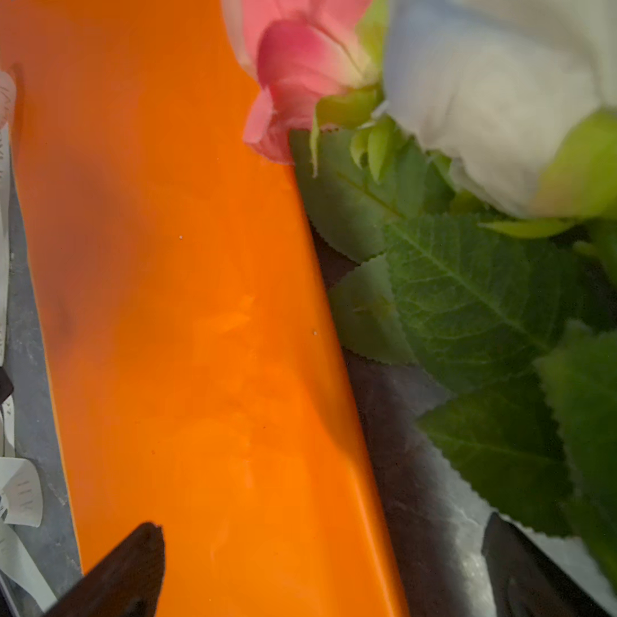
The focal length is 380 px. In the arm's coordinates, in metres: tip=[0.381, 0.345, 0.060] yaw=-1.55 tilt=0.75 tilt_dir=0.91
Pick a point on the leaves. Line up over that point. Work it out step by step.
Leaves: pixel (480, 294)
Where the gripper would land: (378, 495)
Error right in the picture ≈ 0.030 m
Error up in the picture ≈ 0.057 m
Picture right, in the arm's axes = (cos(yaw), sin(yaw)) = (cos(-1.55), sin(-1.55)) = (0.021, -1.000)
Picture up, in the arm's axes = (-sin(yaw), cos(yaw)) = (1.000, 0.021)
Move = error right · picture right + error up · picture up = 0.030 · (0.021, -1.000) + 0.057 · (1.000, 0.021) = (0.058, -0.029) m
New position = tip + move = (0.381, 0.345) + (0.058, -0.029) = (0.439, 0.316) m
Length of the move = √(0.058² + (-0.029)²) = 0.065 m
Lined up before moving (within 0.02 m)? 0.065 ≥ 0.02, so no
